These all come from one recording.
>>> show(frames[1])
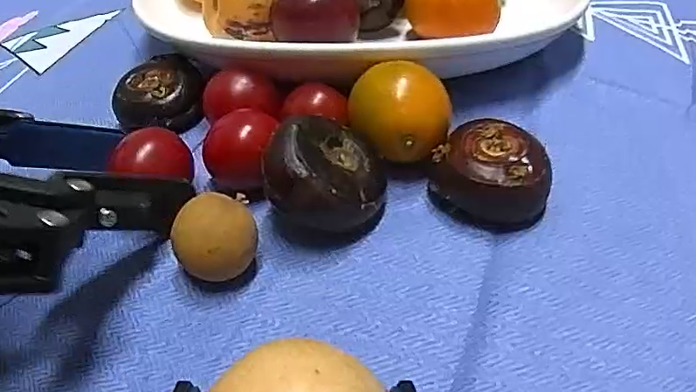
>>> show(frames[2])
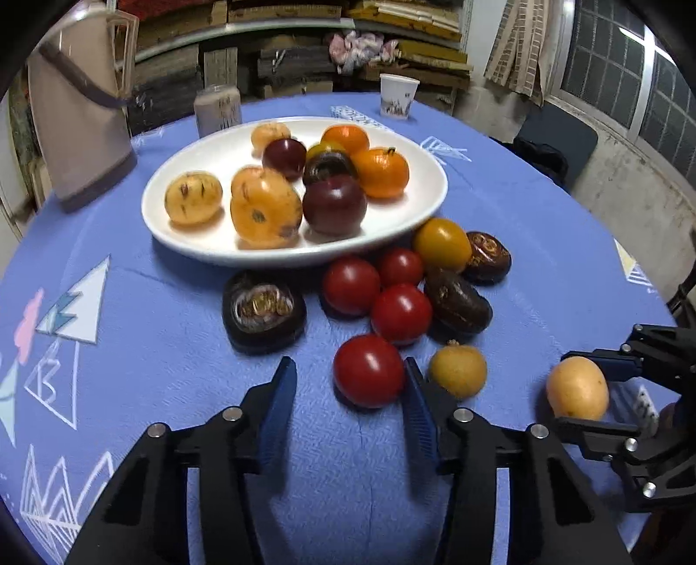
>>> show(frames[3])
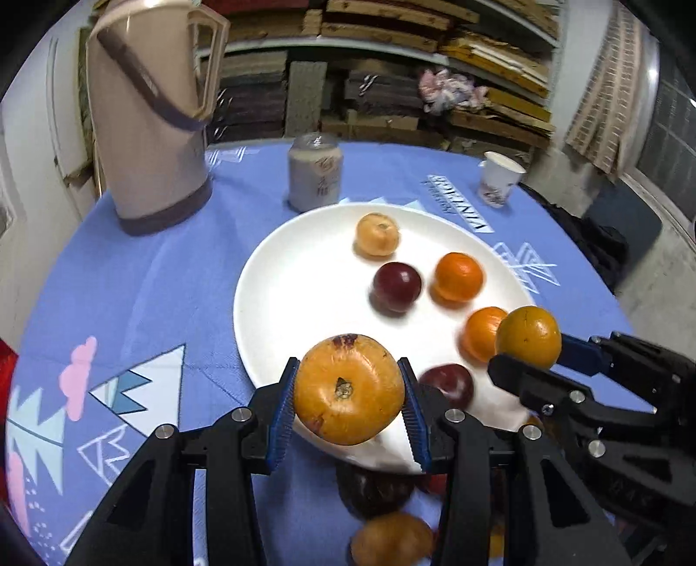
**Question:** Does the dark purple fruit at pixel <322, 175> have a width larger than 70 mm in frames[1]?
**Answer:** No.

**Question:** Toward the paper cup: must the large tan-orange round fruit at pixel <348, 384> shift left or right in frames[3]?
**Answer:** Right.

